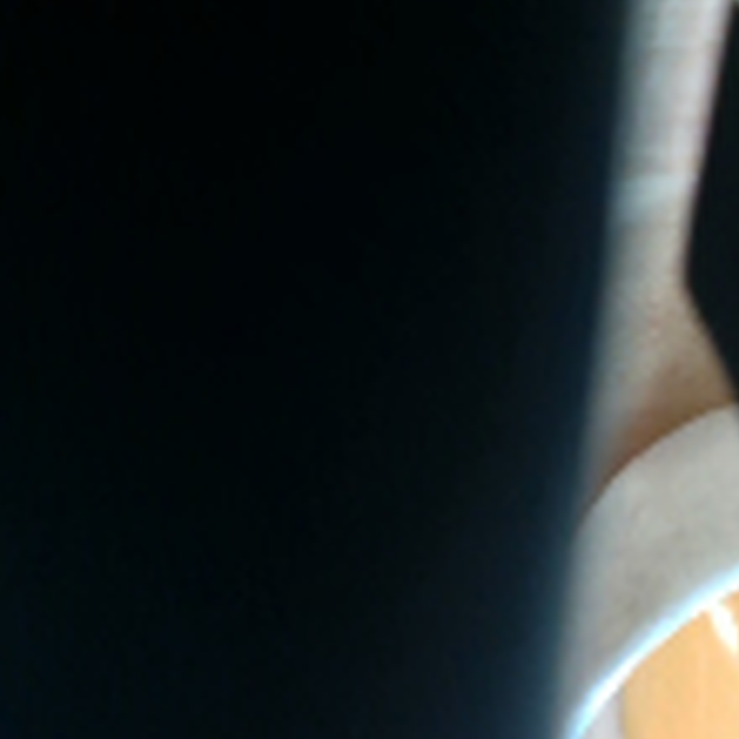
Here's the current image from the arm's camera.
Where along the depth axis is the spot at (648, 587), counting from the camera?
Roughly 149mm.

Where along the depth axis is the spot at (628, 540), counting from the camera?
Roughly 163mm.

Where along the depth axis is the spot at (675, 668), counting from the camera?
Roughly 174mm.

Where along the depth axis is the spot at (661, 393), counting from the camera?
Roughly 180mm.

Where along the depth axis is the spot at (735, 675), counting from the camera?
Roughly 167mm.

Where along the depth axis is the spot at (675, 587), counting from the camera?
Roughly 144mm.

